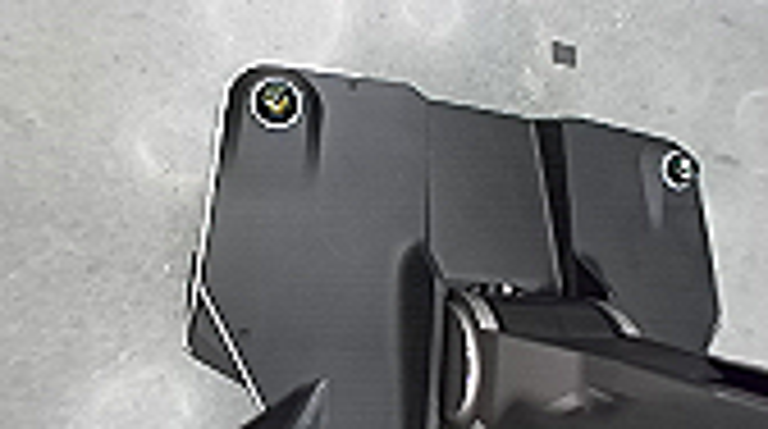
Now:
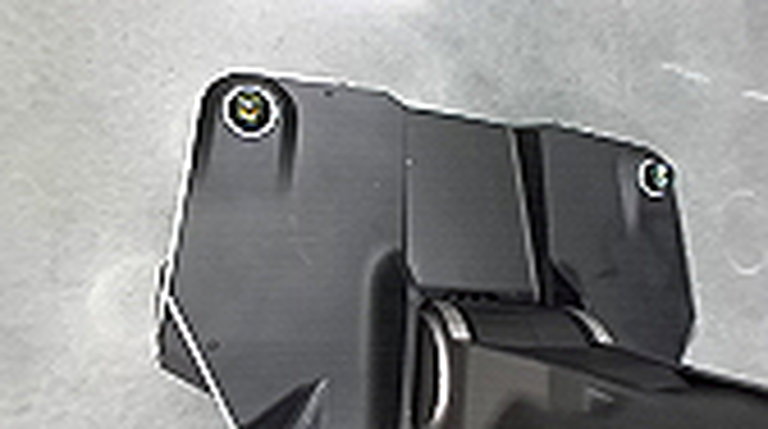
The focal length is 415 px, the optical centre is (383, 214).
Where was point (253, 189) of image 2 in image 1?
[281, 180]
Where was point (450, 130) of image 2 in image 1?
[471, 121]
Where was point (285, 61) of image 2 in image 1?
[304, 56]
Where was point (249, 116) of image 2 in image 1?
[275, 107]
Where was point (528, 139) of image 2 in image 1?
[550, 130]
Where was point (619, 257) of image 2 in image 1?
[643, 249]
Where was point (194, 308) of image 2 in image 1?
[225, 296]
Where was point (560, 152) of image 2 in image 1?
[582, 145]
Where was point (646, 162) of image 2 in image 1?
[669, 153]
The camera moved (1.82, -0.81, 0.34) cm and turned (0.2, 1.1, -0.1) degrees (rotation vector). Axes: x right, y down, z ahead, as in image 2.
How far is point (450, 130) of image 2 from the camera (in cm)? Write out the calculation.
In image 1: (471, 121)
Lens distortion: small
Corrected for the turn = (471, 121) rotated by (-0.2, -1.1, 0.1) degrees = (463, 123)
Shift in x = 463 − 450 = 13 px
Pixels from centre = 463 − 383 = 80 px
Depth = (focal length × move right − pixels from centre × move ahead) ÷ shift = (415 × 1.82 − 80 × 0.34) ÷ 13 = (755.3 − 27.2) ÷ 13 = 728.1 ÷ 13 = 56.0 cm
